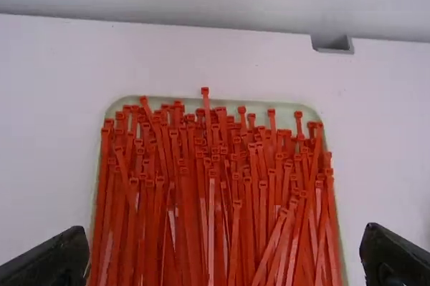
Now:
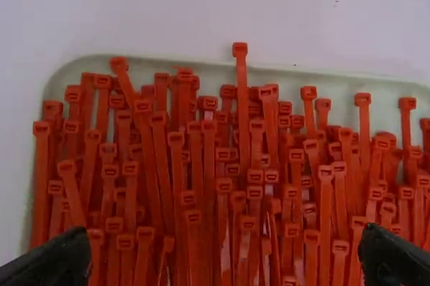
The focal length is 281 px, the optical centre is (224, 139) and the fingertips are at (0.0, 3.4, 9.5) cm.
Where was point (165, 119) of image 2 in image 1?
[167, 125]
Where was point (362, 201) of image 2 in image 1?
[274, 162]
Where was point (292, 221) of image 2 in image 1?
[235, 171]
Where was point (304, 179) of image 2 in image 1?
[242, 152]
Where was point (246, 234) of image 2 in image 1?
[212, 178]
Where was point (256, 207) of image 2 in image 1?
[216, 165]
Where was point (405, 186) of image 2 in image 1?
[296, 154]
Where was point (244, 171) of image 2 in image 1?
[210, 149]
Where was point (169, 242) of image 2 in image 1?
[172, 184]
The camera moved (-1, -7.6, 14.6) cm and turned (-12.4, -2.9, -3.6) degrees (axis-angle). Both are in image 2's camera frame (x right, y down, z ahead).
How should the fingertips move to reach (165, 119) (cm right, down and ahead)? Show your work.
In image 1: (167, 125)
Lens distortion: small
With the camera's turn undone = (167, 125) rotated by (12.4, 2.9, 3.6) degrees = (183, 60)
Parallax in y = 60 − 119 = -59 px
Pixels from centre = 60 − 139 = -79 px
Depth = (focal length × move down − pixels from centre × move ahead) / parallax = (281 × (-7.6) − (-79) × 14.6) / (-59) = (-2135.6 − (-1153.4)) / (-59) = -982.2 / (-59) = 16.6 cm
Right of the camera = (x − centre x) × depth / focal length = (165 − 224) × 16.6 / 281 = -3.5 cm
Down from the camera = (y − centre y) × depth / focal length = (119 − 139) × 16.6 / 281 = -1.2 cm
From the fingertips = (right, down, depth) − fingertips = (-3.5, -1.2, 16.6) − (0.0, 3.4, 9.5) = (-3.5, -4.6, 7.1) cm
Between the fingers? no
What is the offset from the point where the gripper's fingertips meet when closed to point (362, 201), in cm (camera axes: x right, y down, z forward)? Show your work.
In image 1: (274, 162)
Lens distortion: small
With the camera's turn undone = (274, 162) rotated by (12.4, 2.9, 3.6) degrees = (289, 104)
Parallax in y = 104 − 201 = -97 px
Pixels from centre = 104 − 139 = -35 px
Depth = (focal length × move down − pixels from centre × move ahead) / parallax = (281 × (-7.6) − (-35) × 14.6) / (-97) = (-2135.6 − (-511)) / (-97) = -1624.6 / (-97) = 16.7 cm
Right of the camera ≈ 8.3 cm
Down from the camera ≈ 3.8 cm
From the fingertips = (right, down, depth) − fingertips = (8.3, 3.8, 16.7) − (0.0, 3.4, 9.5) = (8.3, 0.4, 7.2) cm
Between the fingers? no
